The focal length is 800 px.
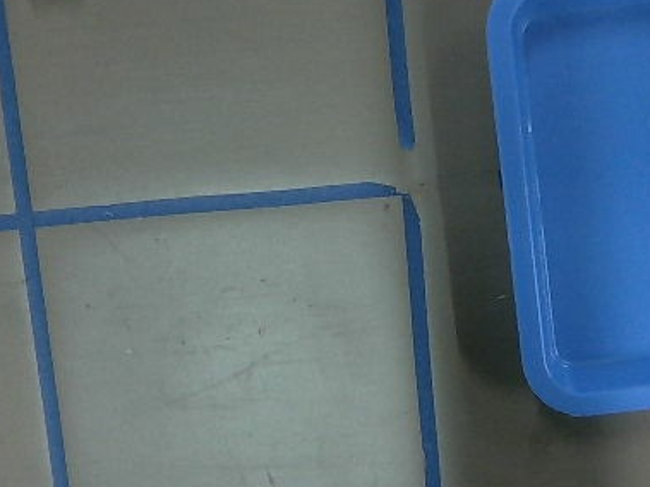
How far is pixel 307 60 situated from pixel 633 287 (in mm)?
234

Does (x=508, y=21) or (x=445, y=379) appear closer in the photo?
(x=508, y=21)

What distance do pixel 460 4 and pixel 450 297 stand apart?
0.568ft

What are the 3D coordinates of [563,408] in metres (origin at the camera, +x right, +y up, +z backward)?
(0.133, -0.093, -0.441)

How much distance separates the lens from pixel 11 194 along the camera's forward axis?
19.85 inches

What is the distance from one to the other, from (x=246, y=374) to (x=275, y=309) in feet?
0.147

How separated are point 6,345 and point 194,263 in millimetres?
129

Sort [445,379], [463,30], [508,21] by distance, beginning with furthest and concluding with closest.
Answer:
[445,379]
[463,30]
[508,21]

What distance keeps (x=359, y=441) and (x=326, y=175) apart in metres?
0.165

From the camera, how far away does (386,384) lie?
19.39 inches

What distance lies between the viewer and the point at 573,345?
1.542 ft

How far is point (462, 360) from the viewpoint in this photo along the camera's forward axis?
485 mm

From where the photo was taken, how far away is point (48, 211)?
1.649 feet

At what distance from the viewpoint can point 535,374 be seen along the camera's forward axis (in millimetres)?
443

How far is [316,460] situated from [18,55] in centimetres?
30.1

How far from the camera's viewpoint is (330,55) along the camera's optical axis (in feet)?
1.538

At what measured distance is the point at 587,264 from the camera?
1.520ft

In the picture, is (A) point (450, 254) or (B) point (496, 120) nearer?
(B) point (496, 120)

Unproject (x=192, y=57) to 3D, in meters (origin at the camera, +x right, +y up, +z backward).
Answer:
(-0.077, 0.109, -0.477)

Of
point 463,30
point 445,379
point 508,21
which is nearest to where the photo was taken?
point 508,21

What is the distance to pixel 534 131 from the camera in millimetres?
458

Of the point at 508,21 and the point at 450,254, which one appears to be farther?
the point at 450,254

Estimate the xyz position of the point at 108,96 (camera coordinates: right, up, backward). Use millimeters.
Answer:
(-127, 87, -487)
